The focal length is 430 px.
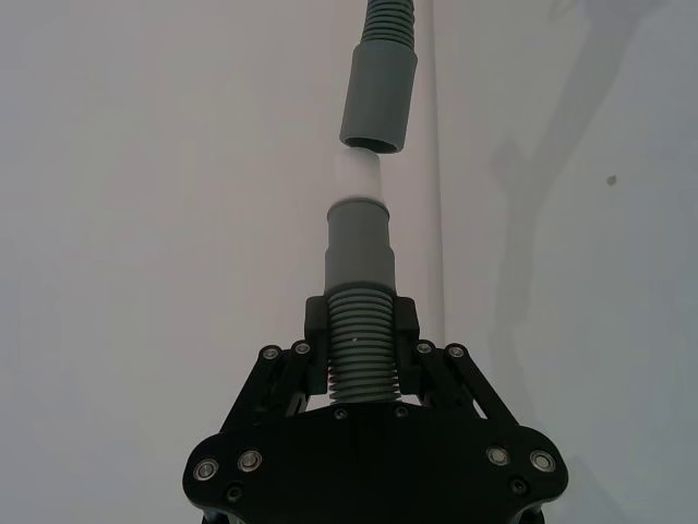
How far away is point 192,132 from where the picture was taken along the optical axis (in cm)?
37.4

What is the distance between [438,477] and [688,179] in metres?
0.174

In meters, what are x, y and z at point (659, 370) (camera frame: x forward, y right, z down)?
(0.181, 0.133, 0.046)

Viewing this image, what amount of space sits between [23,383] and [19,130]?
214 millimetres

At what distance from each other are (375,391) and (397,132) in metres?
0.104

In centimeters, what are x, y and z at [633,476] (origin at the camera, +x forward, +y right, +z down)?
(18.3, 12.3, 9.1)

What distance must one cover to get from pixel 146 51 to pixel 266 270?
0.747 ft

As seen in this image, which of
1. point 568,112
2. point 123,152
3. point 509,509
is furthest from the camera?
point 123,152

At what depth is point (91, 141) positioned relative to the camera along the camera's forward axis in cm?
36.6

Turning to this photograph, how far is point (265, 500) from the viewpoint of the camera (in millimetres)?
97

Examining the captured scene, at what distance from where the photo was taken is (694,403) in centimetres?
16.9

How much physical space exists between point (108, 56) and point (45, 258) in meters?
0.189

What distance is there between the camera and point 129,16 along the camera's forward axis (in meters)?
0.392

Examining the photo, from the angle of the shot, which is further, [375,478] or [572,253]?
[572,253]

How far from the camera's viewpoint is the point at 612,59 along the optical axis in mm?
226

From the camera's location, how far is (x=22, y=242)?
346 millimetres

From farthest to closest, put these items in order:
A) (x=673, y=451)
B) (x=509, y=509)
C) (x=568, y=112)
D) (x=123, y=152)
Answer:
(x=123, y=152) → (x=568, y=112) → (x=673, y=451) → (x=509, y=509)

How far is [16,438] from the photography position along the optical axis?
1.018 ft

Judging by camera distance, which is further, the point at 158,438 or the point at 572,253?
the point at 158,438

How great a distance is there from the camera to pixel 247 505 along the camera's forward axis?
9.5 centimetres

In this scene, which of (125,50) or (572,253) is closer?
(572,253)

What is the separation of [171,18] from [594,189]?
0.388m

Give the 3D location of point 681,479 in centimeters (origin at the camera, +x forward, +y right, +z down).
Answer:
(16.8, 13.2, 8.5)
